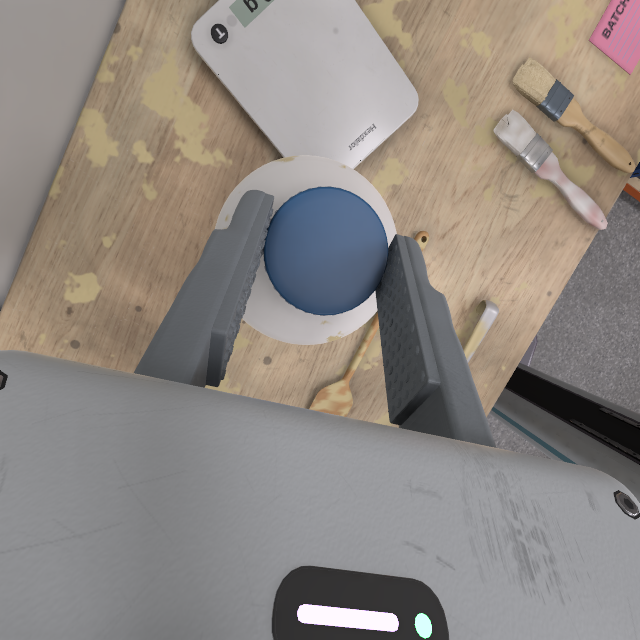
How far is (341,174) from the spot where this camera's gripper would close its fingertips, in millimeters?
53

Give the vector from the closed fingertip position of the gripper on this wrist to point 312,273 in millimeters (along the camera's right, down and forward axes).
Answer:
(-7, 22, -14)

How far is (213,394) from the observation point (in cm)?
4.9

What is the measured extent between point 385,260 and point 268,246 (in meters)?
0.04

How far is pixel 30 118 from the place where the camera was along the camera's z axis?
318mm

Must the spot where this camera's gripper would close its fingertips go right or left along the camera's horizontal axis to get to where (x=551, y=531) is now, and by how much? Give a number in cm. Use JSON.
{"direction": "right", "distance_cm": 2.9}

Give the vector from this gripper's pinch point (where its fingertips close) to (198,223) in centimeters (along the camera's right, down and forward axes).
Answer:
(-15.1, -7.8, 26.6)

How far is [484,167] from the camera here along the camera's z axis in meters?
0.44

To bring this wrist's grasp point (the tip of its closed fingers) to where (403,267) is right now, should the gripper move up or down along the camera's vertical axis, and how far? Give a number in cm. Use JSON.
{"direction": "down", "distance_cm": 2.1}

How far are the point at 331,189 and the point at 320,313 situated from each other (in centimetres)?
4.6

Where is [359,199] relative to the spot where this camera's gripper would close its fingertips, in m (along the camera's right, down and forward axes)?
(0.011, -0.005, -0.017)

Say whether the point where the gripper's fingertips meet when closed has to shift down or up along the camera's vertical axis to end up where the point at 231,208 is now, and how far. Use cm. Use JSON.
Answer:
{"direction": "up", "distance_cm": 2.0}

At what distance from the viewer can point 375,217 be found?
0.412 ft

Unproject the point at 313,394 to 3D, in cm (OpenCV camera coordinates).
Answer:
(-0.9, 10.4, 46.7)

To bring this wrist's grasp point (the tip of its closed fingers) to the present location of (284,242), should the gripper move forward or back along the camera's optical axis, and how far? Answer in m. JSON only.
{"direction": "back", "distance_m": 0.018}

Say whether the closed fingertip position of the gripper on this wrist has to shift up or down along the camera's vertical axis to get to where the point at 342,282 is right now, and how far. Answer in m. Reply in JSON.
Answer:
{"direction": "down", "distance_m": 0.025}

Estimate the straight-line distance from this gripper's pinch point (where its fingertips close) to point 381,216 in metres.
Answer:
0.05

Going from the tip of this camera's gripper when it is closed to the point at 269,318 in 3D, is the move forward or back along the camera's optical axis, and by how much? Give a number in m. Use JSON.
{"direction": "forward", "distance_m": 0.042}

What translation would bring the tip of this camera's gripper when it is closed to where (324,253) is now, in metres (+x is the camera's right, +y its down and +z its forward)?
(-0.002, 0.014, -0.015)

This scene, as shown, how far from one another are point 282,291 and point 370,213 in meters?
0.04
